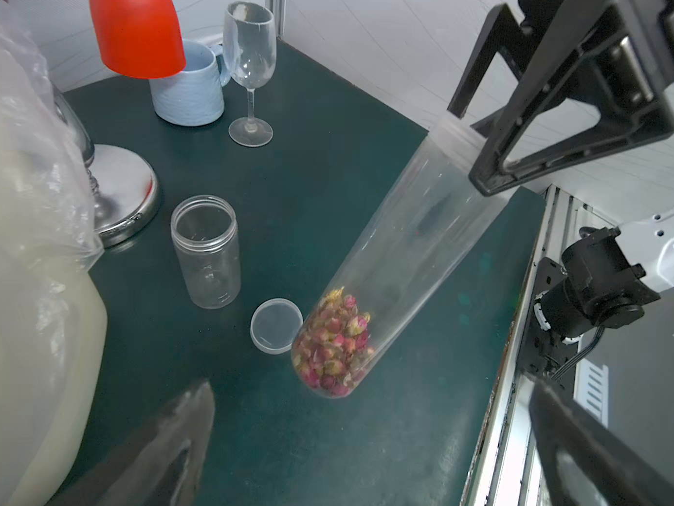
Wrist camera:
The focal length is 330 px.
(1) To put the pale blue mug at the image centre by turning the camera, should the camera turn left or right?
Solution: left
(2) Which side edge of the frame is the pale blue mug farthest from: left or right?
Solution: right
(3) In a depth map coloured red for near and blue for far, would the pale blue mug be bluer than the dried flower tea?
Solution: yes
